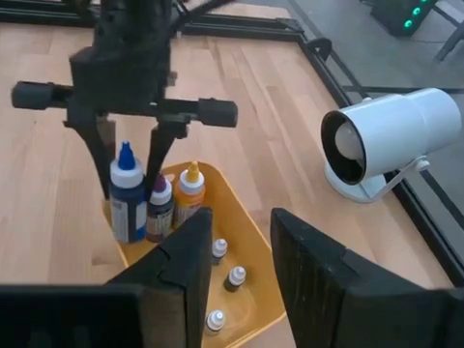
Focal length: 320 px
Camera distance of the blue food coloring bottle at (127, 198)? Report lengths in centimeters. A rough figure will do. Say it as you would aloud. twenty-eight centimetres
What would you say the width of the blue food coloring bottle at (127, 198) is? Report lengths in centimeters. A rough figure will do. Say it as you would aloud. three centimetres
